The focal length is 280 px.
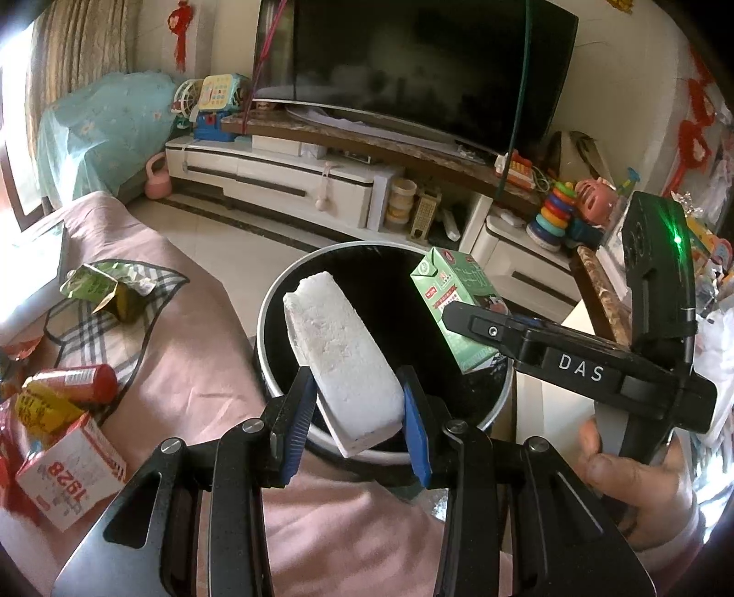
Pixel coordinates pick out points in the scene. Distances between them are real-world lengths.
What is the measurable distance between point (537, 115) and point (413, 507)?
3.621ft

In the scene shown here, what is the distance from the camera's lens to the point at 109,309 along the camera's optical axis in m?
0.178

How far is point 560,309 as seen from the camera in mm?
864

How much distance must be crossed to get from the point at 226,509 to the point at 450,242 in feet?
3.626

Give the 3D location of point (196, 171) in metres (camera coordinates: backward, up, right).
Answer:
(-1.130, 0.637, -0.768)

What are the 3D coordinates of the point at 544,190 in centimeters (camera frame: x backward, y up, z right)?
(-75.6, 38.4, 65.7)

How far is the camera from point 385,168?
958mm

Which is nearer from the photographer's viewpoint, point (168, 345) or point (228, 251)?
point (168, 345)

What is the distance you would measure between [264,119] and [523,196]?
39.88 inches

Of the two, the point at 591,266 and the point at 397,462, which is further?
the point at 591,266

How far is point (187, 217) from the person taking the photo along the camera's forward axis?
3.788 ft

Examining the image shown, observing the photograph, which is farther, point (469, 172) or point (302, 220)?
point (302, 220)

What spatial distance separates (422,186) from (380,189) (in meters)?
0.172

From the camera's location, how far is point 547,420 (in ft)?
1.875

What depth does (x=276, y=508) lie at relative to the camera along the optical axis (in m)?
0.130

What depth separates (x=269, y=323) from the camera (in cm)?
20.0

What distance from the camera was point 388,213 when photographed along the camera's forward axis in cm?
100.1

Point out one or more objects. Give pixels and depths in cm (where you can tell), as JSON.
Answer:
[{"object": "crumpled green wrapper", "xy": [96, 289]}, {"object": "round black trash bin", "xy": [270, 321], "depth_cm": 20.4}, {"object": "TV cabinet", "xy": [284, 179], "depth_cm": 100.0}, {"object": "carton", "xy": [452, 294]}, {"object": "white foam block", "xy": [339, 353], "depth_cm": 12.3}, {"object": "red can", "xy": [87, 381]}]
